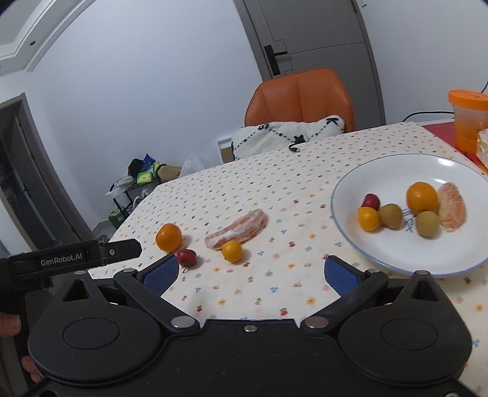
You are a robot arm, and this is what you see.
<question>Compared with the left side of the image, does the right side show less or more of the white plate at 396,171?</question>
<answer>More.</answer>
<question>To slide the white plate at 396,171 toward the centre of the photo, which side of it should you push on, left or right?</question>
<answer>Right.</answer>
